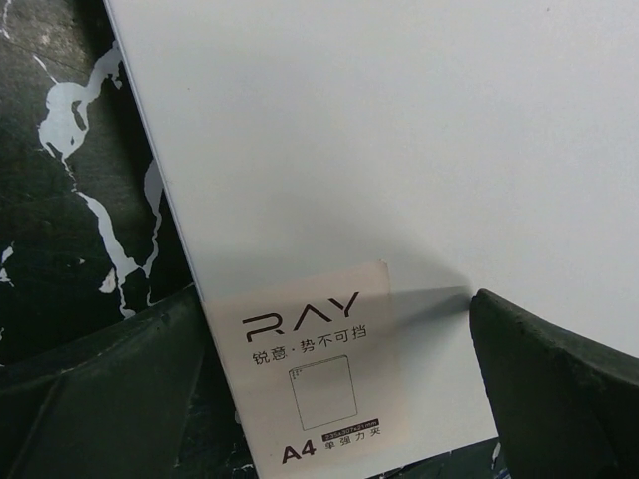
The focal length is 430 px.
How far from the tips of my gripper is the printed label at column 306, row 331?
2.0 cm
